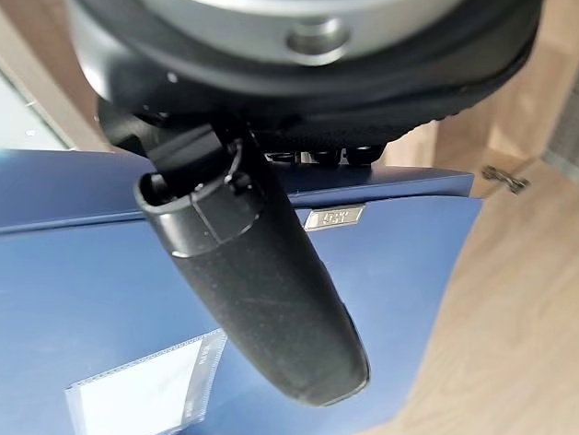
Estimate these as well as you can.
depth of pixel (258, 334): 0.07 m
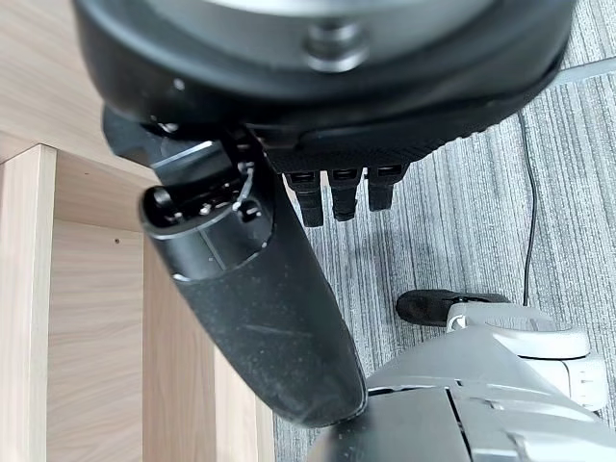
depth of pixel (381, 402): 0.13 m
